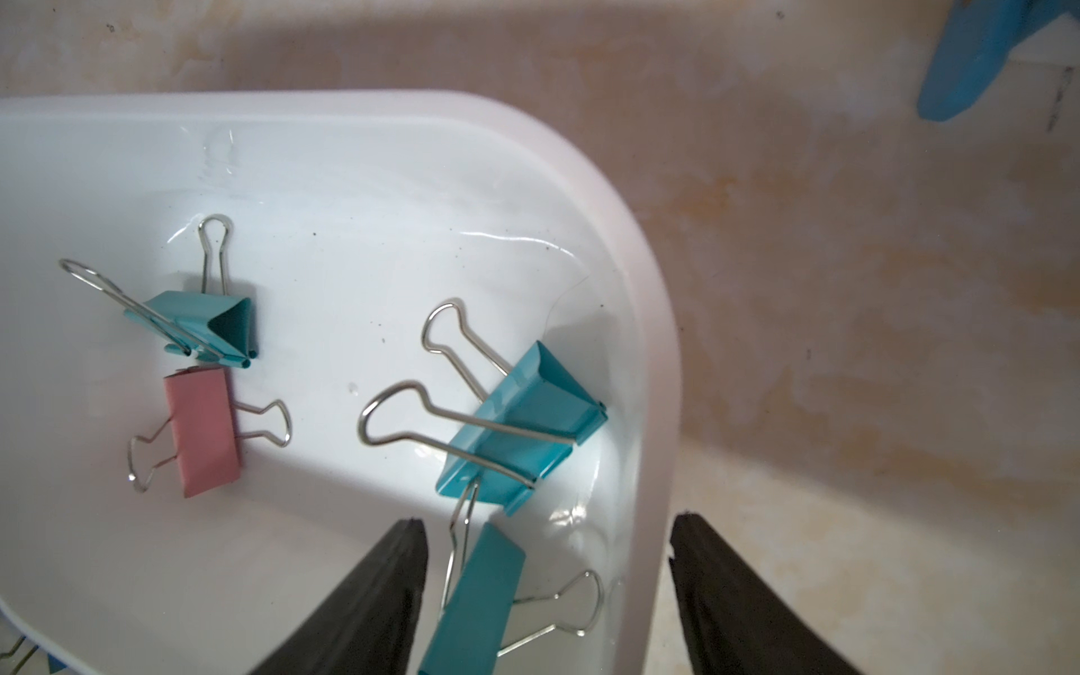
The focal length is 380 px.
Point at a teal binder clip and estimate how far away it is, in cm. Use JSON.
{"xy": [538, 413], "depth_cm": 13.4}
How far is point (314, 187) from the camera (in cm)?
13.9
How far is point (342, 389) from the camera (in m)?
0.166
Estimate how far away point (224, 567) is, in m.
0.156
